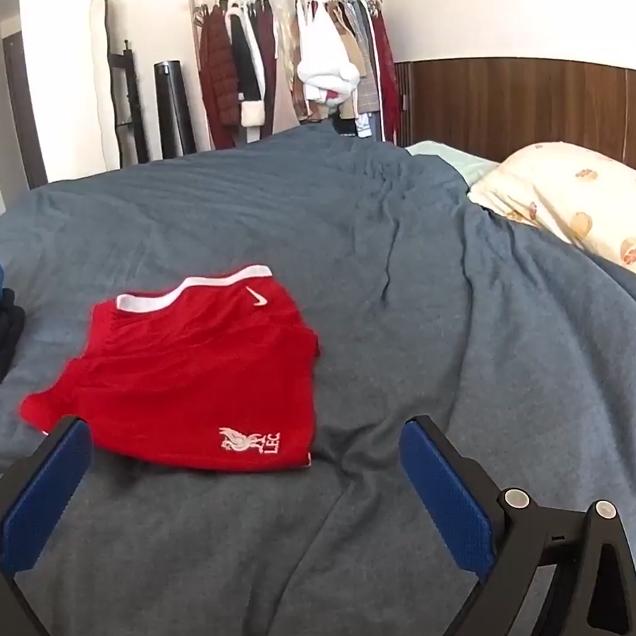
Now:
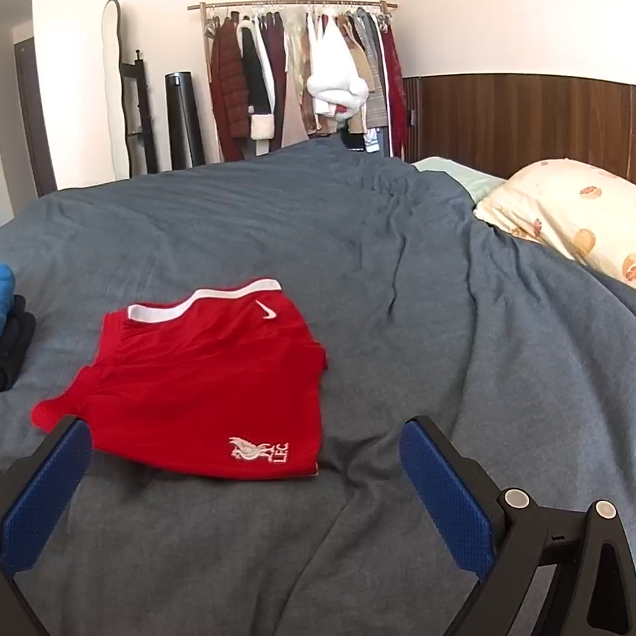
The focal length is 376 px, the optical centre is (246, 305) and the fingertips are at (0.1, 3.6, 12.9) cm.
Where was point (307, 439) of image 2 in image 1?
[300, 428]
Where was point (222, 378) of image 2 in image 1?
[212, 367]
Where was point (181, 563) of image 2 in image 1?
[172, 558]
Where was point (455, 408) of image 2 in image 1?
[452, 394]
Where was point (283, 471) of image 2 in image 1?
[275, 462]
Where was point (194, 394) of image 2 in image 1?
[184, 384]
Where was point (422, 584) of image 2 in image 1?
[422, 577]
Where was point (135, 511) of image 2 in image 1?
[124, 506]
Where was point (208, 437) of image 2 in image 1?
[199, 428]
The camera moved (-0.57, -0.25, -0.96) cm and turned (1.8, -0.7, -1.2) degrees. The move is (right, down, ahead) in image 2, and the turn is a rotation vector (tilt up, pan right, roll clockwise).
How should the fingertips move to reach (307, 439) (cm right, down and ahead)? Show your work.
Match in image 1: (300, 428)
Lens distortion: small
Without the rotation = (300, 428) rotated by (-1.8, 0.7, 1.2) degrees = (303, 443)
Disparity in x = 303 − 307 = -4 px, too small to triangulate
Depth by eye ≈ 29.1 cm
Right of the camera ≈ 5.0 cm
Down from the camera ≈ 10.9 cm
Offset = (right, down, depth) − fingertips = (5.0, 10.9, 29.1) − (0.1, 3.6, 12.9) = (4.9, 7.3, 16.2) cm
Would closing now pinch that exact spot? no
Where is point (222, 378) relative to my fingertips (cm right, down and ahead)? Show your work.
Match in image 1: (212, 367)
Lens distortion: small
Without the rotation = (212, 367) rotated by (-1.8, 0.7, 1.2) degrees = (215, 378)
Disparity in x = 215 − 222 = -7 px, too small to triangulate
Depth by eye ≈ 35.9 cm
Right of the camera = (x − centre x) × depth ÷ focal length = (222 − 246) × 35.9 ÷ 376 = -2.3 cm
Down from the camera = (y − centre y) × depth ÷ focal length = (378 − 305) × 35.9 ÷ 376 = 7.0 cm
Offset = (right, down, depth) − fingertips = (-2.3, 7.0, 35.9) − (0.1, 3.6, 12.9) = (-2.4, 3.4, 23.0) cm
Would closing now pinch that exact spot? no
